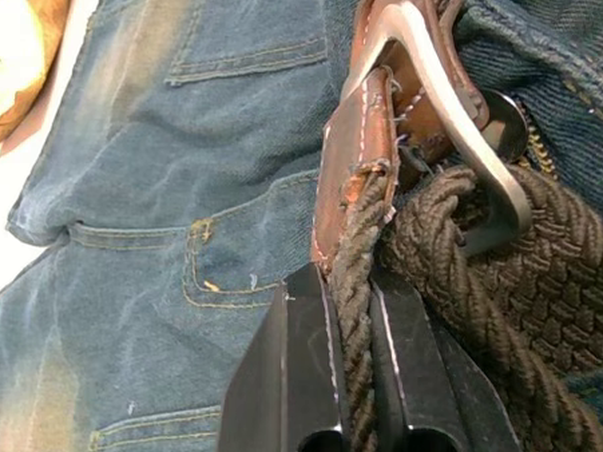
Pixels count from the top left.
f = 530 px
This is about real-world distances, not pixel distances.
A straight line from the spot at pixel (367, 242) to the spot at pixel (138, 214) would be 195 mm long.
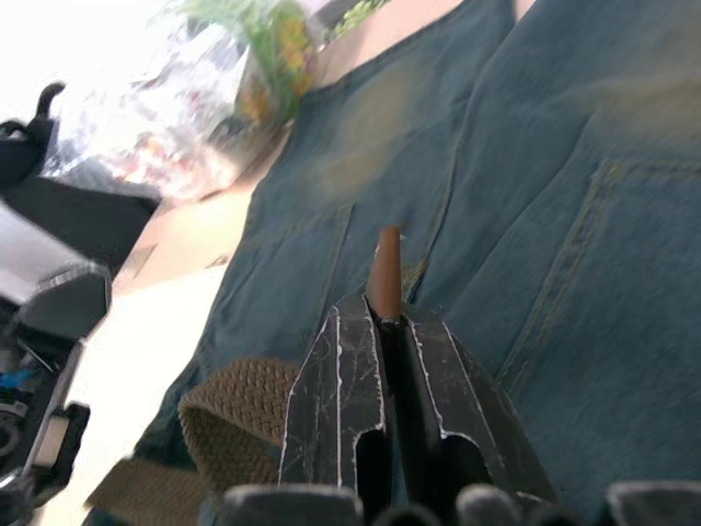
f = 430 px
A straight line from the spot at pixel (367, 45) to the spot at pixel (193, 259) would be 321 mm long.
